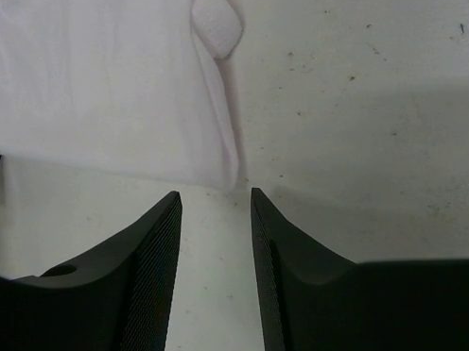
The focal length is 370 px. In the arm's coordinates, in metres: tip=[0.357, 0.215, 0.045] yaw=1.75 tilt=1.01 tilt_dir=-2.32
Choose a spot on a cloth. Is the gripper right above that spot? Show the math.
Cloth: pixel (90, 70)
Spot straight below the gripper: (253, 187)
Error right in the picture ~ -0.135 m
Error up in the picture ~ 0.060 m
Picture right, in the arm's axes = (cos(yaw), sin(yaw)) = (cos(1.75), sin(1.75)) = (-0.178, 0.984)
Picture up, in the arm's axes = (-sin(yaw), cos(yaw)) = (-0.984, -0.178)
Move = error right * picture right + error up * picture up = -0.135 * (-0.178, 0.984) + 0.060 * (-0.984, -0.178) = (-0.035, -0.144) m
Goal = tip + move = (0.357, 0.215) + (-0.035, -0.144) = (0.322, 0.071) m
Length of the move = sqrt((-0.035)**2 + (-0.144)**2) = 0.148 m
Lined up (within 0.02 m)? 0.148 >= 0.02, so no
